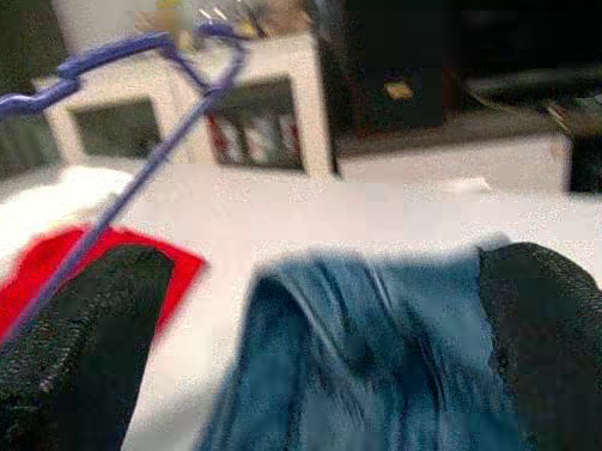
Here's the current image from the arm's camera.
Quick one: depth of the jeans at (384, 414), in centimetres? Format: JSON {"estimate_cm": 21.8}
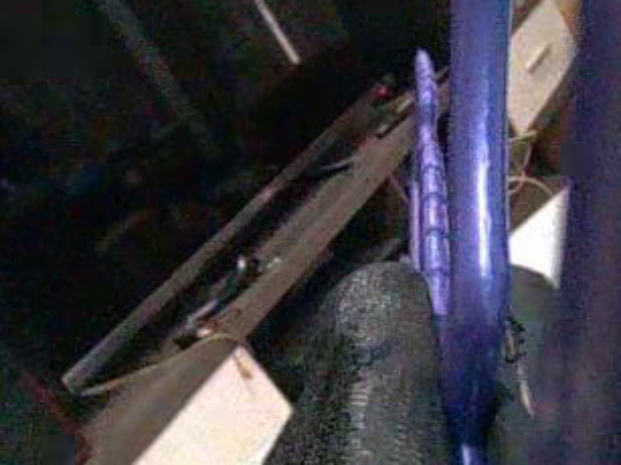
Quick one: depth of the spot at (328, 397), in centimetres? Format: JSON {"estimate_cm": 7.1}
